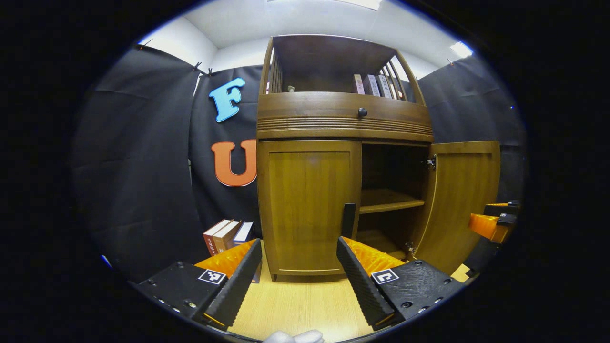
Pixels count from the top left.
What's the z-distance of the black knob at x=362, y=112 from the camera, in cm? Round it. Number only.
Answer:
33
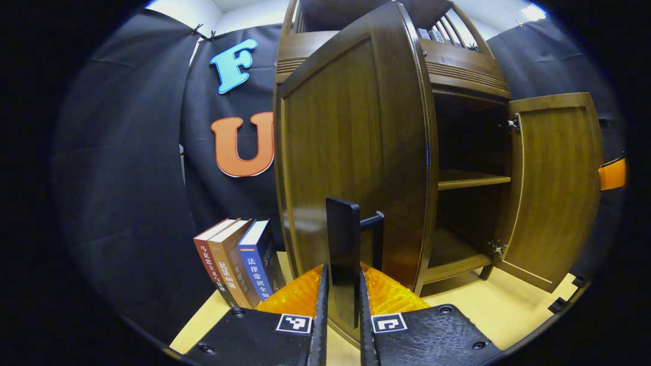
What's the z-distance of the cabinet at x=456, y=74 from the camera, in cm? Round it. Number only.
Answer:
26
